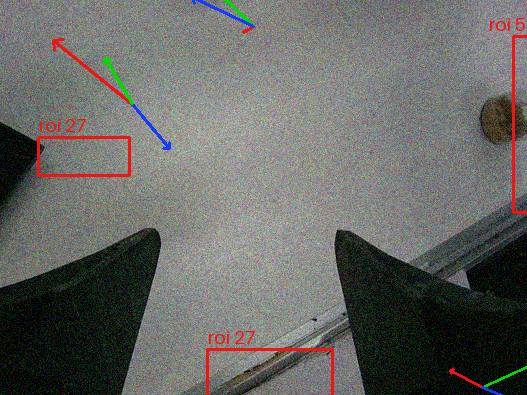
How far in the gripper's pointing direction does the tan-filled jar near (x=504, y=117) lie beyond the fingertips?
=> around 25 centimeters
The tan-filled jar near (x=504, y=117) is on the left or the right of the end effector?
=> right
